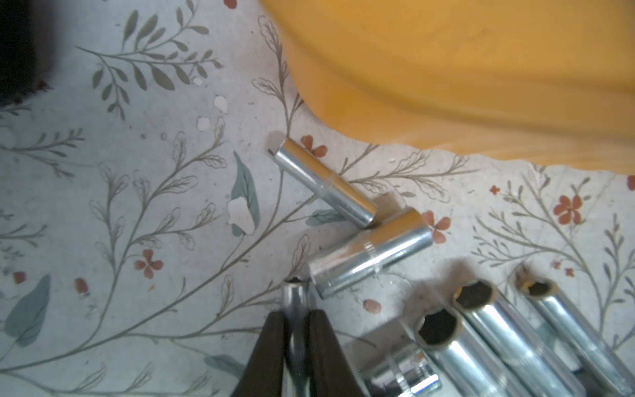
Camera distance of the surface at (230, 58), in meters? 0.102
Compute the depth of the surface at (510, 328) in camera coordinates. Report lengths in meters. 0.084
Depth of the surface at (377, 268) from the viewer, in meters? 0.089
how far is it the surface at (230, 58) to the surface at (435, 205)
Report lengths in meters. 0.111
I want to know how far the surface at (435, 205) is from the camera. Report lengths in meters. 0.096
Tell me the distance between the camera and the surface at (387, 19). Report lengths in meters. 0.094
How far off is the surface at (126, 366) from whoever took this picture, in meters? 0.099
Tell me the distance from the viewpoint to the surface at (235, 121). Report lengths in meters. 0.101
